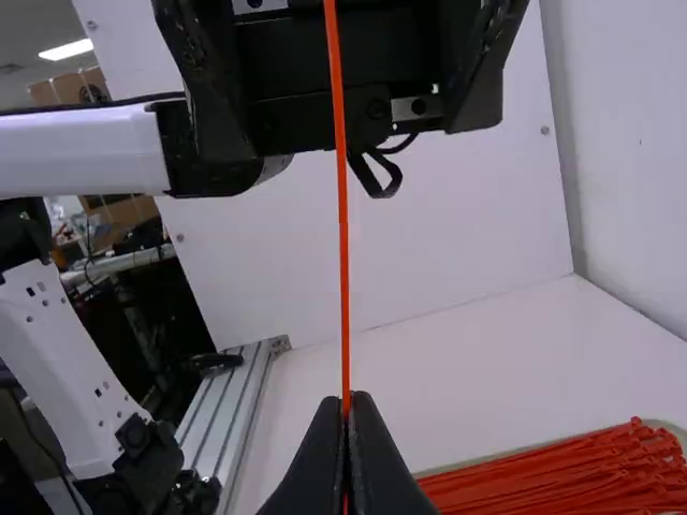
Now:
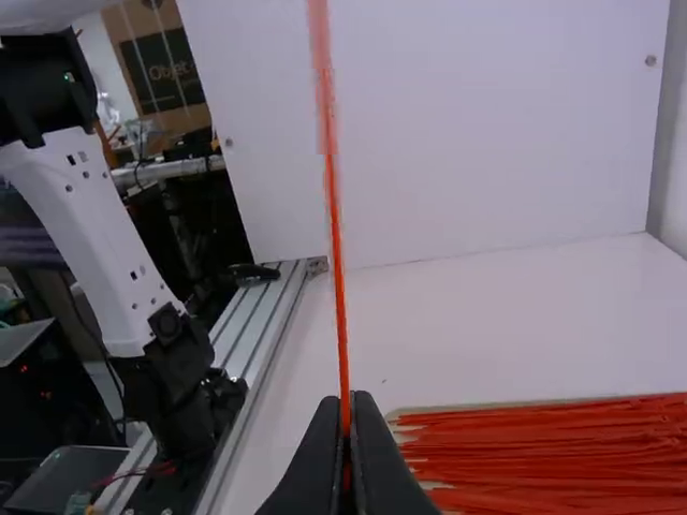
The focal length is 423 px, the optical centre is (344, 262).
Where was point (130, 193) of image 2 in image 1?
[80, 291]
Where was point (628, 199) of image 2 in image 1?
[553, 247]
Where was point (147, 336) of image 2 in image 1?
[116, 451]
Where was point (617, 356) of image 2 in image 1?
[567, 397]
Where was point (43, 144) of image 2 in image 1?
[3, 281]
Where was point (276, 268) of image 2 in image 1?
[239, 354]
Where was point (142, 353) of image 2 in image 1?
[111, 470]
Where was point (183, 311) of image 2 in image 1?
[149, 419]
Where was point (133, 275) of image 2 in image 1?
[97, 392]
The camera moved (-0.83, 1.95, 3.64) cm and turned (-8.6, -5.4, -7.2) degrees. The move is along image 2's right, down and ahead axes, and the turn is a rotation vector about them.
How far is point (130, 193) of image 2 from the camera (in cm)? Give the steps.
Match in image 1: (80, 291)
Lens distortion: small
Corrected for the turn = (80, 291) rotated by (8.6, 5.4, 7.2) degrees = (133, 198)
Shift in y = 198 - 193 = 5 px, too small to triangulate
Depth ≈ 186.8 cm
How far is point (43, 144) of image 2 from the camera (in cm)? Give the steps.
Match in image 1: (3, 281)
Lens distortion: small
Corrected for the turn = (3, 281) rotated by (8.6, 5.4, 7.2) degrees = (65, 180)
Shift in y = 180 - 144 = 36 px
Pixels from centre = 180 - 262 = -82 px
Depth = (focal length × move down - pixels from centre × move ahead) / shift = (423 × 1.95 - (-82) × 3.64) / 36 = (824.85 - (-298.48)) / 36 = 1123.33 / 36 = 31.2 cm
